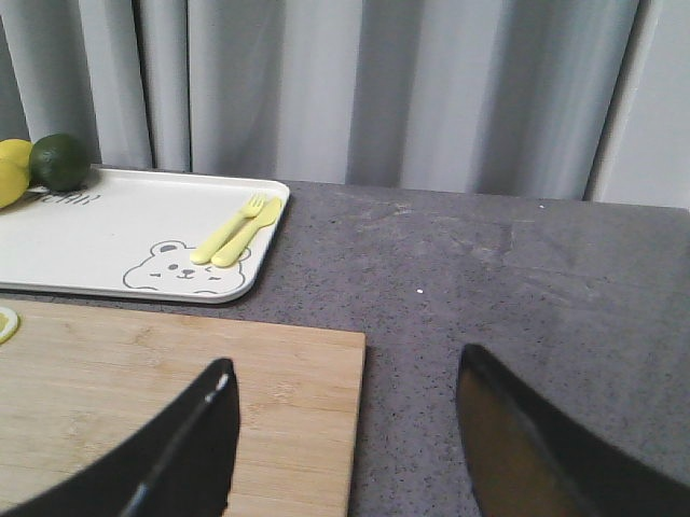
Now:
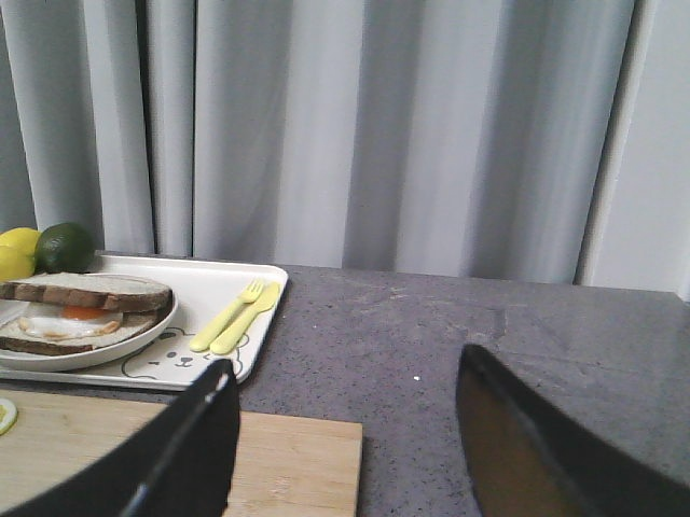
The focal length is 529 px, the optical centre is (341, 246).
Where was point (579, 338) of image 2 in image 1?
[586, 253]
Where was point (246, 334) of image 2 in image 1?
[248, 248]
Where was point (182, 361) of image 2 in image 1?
[184, 273]
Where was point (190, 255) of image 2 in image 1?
[189, 170]
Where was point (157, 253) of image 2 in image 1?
[155, 167]
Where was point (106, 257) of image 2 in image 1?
[102, 171]
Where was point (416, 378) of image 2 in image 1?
[420, 291]
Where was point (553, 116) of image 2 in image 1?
[574, 18]
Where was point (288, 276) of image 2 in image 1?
[290, 191]
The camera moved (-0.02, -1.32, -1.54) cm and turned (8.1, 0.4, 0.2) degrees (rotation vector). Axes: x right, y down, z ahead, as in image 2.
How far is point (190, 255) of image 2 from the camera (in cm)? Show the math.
In image 1: (189, 170)
Lens distortion: small
Without the rotation = (189, 170) rotated by (-8.1, -0.4, -0.2) degrees = (186, 246)
Parallax in y = 246 − 255 = -9 px, too small to triangulate
Depth ≈ 77.9 cm
